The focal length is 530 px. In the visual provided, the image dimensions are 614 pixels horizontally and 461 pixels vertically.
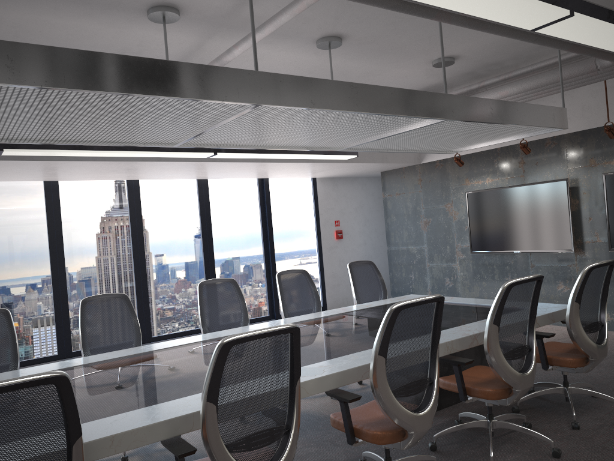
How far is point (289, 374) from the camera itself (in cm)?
242

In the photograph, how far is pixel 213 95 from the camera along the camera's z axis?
9.44 ft

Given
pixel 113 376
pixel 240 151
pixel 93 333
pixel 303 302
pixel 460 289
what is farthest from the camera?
pixel 460 289

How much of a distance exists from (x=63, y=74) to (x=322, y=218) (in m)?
7.78

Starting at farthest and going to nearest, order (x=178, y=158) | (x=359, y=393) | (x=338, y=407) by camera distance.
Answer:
(x=178, y=158)
(x=359, y=393)
(x=338, y=407)

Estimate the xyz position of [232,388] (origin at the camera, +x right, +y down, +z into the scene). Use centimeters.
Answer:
(-32, 68, 228)

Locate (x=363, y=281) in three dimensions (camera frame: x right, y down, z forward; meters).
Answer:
(0.64, 0.58, 5.99)

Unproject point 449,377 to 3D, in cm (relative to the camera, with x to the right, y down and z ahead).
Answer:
(99, 102, 369)

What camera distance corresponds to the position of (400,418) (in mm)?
2748

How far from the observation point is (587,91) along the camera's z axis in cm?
666

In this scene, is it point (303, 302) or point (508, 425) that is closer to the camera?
point (508, 425)

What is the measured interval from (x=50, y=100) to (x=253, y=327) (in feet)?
8.62

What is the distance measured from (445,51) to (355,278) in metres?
2.64

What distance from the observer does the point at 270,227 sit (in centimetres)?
945

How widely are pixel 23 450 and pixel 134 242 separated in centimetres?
653

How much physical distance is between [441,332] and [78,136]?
2856 millimetres

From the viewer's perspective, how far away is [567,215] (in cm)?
685

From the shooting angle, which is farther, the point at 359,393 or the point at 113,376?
the point at 359,393

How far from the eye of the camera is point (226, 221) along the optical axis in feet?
29.7

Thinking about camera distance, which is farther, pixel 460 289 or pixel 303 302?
pixel 460 289

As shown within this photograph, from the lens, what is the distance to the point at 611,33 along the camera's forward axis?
280 centimetres

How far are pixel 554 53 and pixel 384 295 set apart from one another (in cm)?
340

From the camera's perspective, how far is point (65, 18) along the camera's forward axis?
4129 mm
